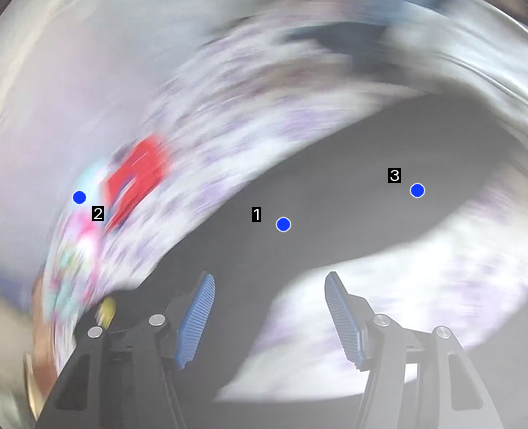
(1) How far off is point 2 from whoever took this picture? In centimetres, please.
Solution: 49 cm
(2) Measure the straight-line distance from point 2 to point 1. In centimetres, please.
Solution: 63 cm
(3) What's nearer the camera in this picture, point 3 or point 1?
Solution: Point 3
